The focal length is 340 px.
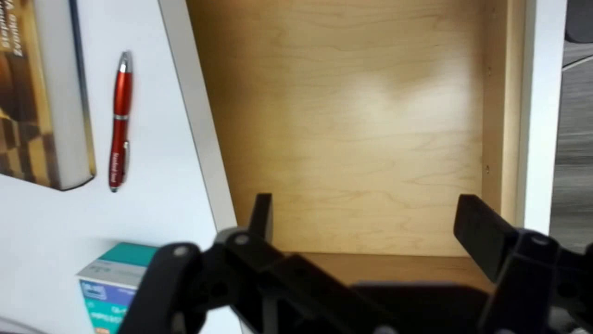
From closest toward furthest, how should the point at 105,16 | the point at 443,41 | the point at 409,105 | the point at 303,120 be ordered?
the point at 105,16 → the point at 443,41 → the point at 409,105 → the point at 303,120

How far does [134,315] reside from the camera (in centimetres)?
8.2

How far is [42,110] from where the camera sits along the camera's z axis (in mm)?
284

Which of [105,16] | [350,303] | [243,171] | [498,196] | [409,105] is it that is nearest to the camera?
[350,303]

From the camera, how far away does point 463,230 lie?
0.508 feet

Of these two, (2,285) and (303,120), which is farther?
(2,285)

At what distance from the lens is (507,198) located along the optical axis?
31.6 cm

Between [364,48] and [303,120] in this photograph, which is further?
[303,120]

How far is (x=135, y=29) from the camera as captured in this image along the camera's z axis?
0.904 feet

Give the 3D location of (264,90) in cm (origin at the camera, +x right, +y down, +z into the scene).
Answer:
(-4.3, -9.7, 42.6)

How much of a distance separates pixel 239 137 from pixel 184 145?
0.520ft

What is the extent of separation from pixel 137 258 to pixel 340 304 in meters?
0.312

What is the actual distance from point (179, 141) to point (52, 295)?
32.6cm

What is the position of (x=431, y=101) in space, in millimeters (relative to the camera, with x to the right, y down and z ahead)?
(147, -74, 379)

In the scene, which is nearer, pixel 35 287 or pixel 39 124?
pixel 39 124

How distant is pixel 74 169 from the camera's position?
31.8 centimetres

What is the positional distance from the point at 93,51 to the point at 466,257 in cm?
46.1

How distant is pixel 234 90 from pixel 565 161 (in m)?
1.072

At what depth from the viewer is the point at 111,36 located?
28.4 cm

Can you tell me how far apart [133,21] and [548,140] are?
0.343 metres

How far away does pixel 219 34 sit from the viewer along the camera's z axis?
1.366 ft

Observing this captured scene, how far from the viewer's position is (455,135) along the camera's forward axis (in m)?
0.383

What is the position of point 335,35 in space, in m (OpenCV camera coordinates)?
(0.041, -0.150, 0.382)
